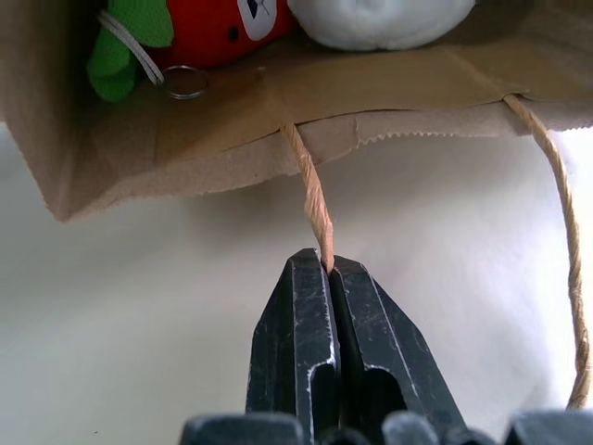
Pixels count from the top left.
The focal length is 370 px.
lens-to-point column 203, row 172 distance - 114 millimeters
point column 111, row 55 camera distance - 134 millimeters
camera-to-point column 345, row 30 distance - 140 millimeters
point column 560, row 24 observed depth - 141 millimeters
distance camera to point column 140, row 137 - 124 millimeters
